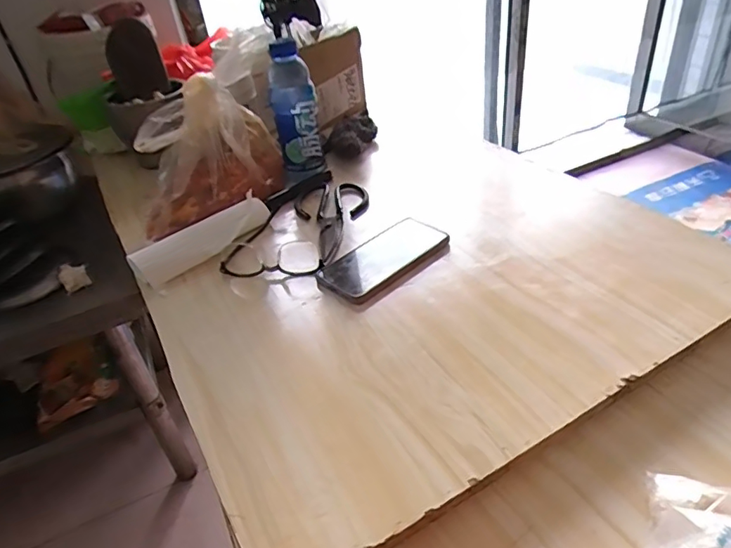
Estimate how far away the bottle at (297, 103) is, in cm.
78.0
